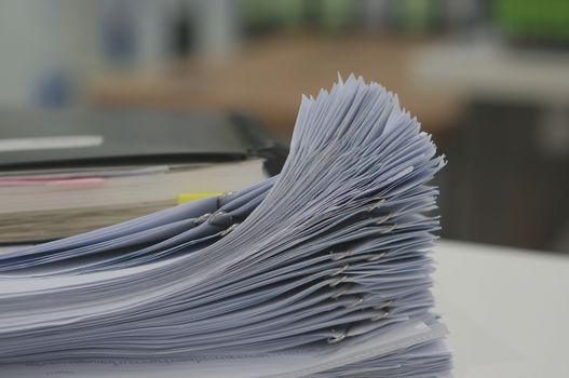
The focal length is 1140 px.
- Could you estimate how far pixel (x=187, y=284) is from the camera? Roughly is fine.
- Pixel (x=187, y=284) sits about 59 centimetres away.
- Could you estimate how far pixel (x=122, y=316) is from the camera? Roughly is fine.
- Pixel (x=122, y=316) sits about 60 centimetres away.
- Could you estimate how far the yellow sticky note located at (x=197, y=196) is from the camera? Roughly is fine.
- The yellow sticky note located at (x=197, y=196) sits about 64 centimetres away.
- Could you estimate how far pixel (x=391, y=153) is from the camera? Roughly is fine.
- Pixel (x=391, y=153) sits about 59 centimetres away.
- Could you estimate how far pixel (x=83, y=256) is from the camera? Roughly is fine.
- Pixel (x=83, y=256) sits about 61 centimetres away.
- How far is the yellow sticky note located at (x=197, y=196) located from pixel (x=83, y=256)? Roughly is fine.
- Straight line: 7 centimetres.
